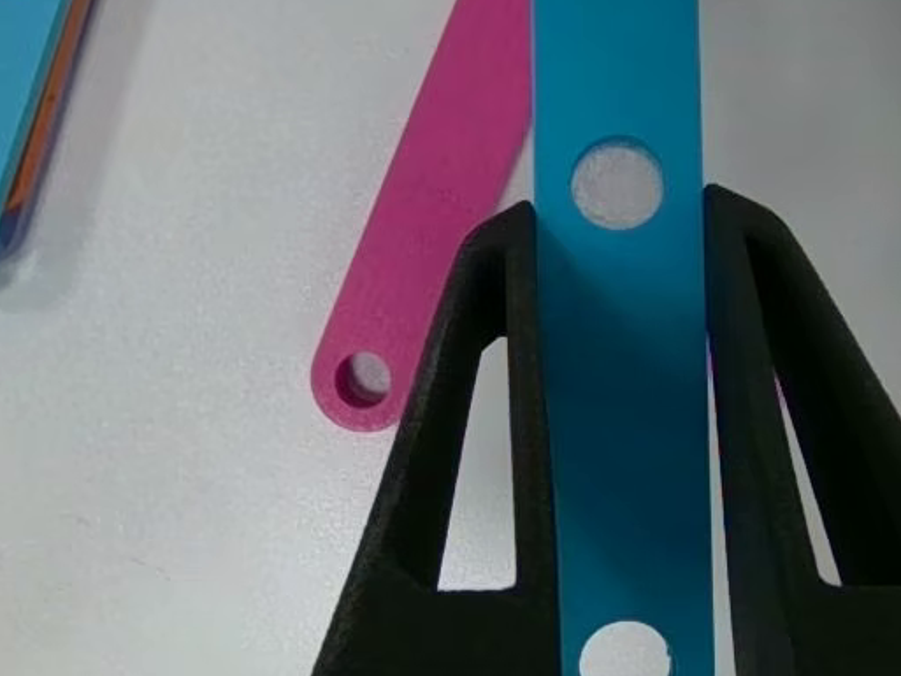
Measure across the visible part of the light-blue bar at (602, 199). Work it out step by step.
Physical size ~ 1.8 cm
Edges: (534, 202), (701, 197)
Size in pixels = sqrt((701 - 534)**2 + (202 - 197)**2) = 167 px
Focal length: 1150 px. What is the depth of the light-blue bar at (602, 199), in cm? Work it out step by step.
Distance from the camera = focal length * physical size / size in pixels = 1150 * 1.8 / 167 = 12.4 cm
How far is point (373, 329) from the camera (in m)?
0.183
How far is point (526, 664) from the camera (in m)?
0.079
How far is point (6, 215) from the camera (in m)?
0.188
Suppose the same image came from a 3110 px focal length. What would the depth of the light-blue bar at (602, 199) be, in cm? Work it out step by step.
Distance from the camera = focal length * physical size / size in pixels = 3110 * 1.8 / 167 = 33.5 cm
